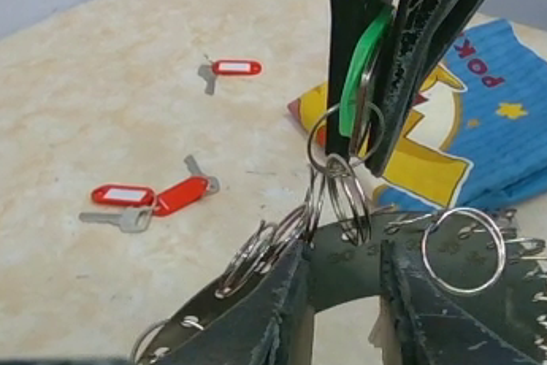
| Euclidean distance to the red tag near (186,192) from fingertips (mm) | 337 |
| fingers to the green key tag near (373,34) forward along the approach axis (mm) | 30 |
